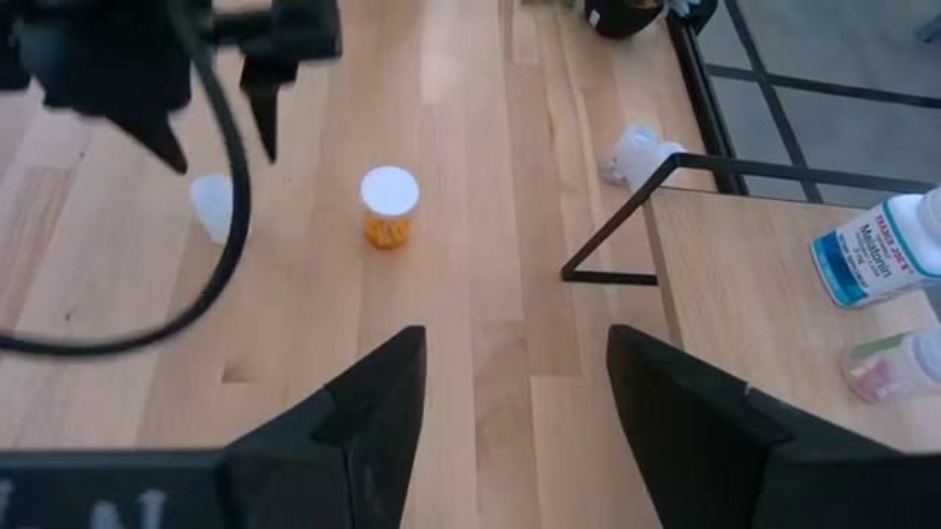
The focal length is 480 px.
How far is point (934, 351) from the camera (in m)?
0.243
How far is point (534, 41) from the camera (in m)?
0.578
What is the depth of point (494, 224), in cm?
45.4
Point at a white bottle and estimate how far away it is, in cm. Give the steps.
Pixel: (877, 256)
Edges: (872, 208), (898, 294)
Apparent size = √((898 − 872)² + (294 − 208)²) = 90 px
True size ≈ 5.3 cm
Depth = focal length × true size / apparent size = 480 × 5.3 / 90 = 28.3 cm
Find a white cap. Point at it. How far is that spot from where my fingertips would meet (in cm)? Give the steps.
Where the fingertips would meet: pixel (515, 341), depth ≈ 10.9 cm
White cap: pixel (390, 193), depth ≈ 36.8 cm
Ahead = object depth − fingertip depth = 36.8 − 10.9 = 25.9 cm
Right of the fingertips ≈ -7.1 cm
Down from the fingertips ≈ -7.1 cm
Straight-line distance = √(ahead² + right² + down²) = √(25.9² + (-7.1)² + (-7.1)²) = 27.8 cm
